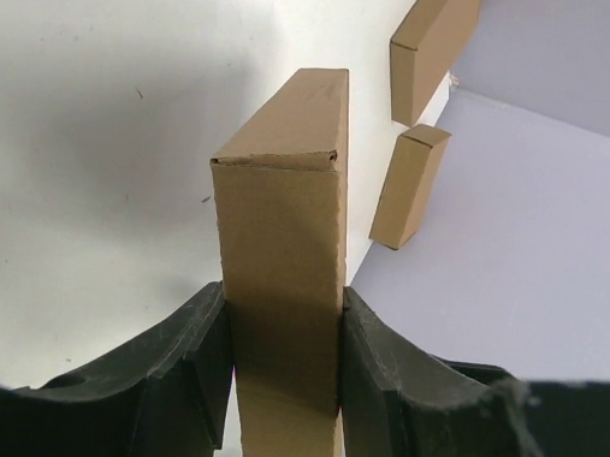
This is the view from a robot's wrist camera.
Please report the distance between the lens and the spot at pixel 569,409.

about 0.032 m

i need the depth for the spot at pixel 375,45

about 0.494 m

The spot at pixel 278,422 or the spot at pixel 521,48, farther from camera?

the spot at pixel 521,48

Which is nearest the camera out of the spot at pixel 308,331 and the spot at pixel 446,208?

the spot at pixel 308,331

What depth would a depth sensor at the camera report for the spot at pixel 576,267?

about 0.757 m

